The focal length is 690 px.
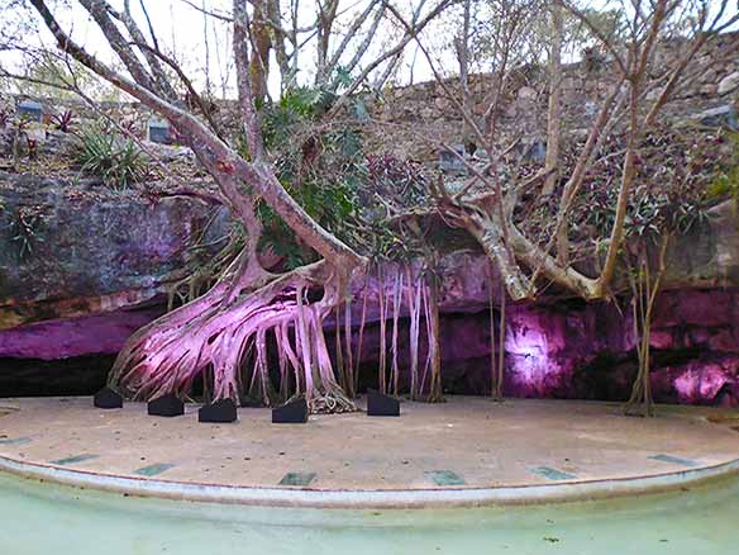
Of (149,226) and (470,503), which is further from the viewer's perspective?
(149,226)

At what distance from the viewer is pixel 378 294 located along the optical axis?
7225 mm

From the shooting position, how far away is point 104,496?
11.6 feet

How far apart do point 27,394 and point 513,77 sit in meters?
7.28

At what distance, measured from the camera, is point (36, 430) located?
5.13m

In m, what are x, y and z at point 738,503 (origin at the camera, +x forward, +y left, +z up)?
(3.50, -1.86, -1.14)

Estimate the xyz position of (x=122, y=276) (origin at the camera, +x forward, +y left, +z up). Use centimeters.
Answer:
(711, 255, 1)

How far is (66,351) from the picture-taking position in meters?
8.38

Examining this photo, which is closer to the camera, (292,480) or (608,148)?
(292,480)

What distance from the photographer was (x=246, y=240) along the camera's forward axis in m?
6.99

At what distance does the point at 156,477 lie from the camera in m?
3.56

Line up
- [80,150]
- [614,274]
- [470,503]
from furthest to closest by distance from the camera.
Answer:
[80,150] → [614,274] → [470,503]

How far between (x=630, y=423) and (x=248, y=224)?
372 cm

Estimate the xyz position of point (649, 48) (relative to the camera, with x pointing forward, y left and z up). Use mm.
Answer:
(4007, -1615, 1316)

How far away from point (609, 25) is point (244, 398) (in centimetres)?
459

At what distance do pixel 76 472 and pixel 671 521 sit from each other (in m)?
3.01

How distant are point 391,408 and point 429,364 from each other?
1567 millimetres

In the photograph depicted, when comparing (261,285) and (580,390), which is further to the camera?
(580,390)

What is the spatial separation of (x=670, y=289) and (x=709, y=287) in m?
0.45

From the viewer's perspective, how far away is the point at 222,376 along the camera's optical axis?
6.44m

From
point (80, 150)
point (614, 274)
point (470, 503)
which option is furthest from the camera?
point (80, 150)

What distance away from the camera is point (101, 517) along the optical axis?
10.6 ft

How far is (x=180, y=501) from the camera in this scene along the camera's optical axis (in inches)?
134
